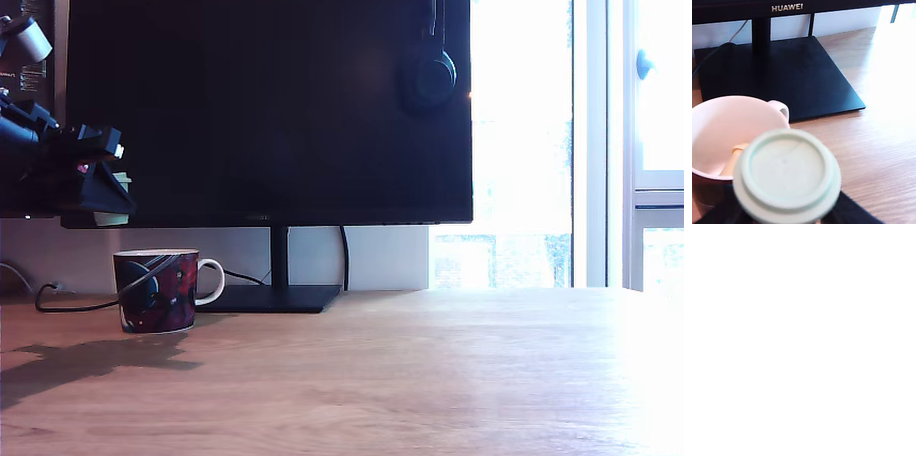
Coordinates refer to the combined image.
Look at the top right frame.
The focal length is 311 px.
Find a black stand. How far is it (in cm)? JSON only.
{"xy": [780, 72], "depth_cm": 40.8}
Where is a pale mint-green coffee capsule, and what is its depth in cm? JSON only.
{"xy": [787, 177], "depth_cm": 9.7}
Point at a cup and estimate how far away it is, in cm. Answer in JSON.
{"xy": [722, 136], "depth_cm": 26.3}
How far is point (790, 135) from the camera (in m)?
0.11
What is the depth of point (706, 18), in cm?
28.7
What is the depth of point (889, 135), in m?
0.33
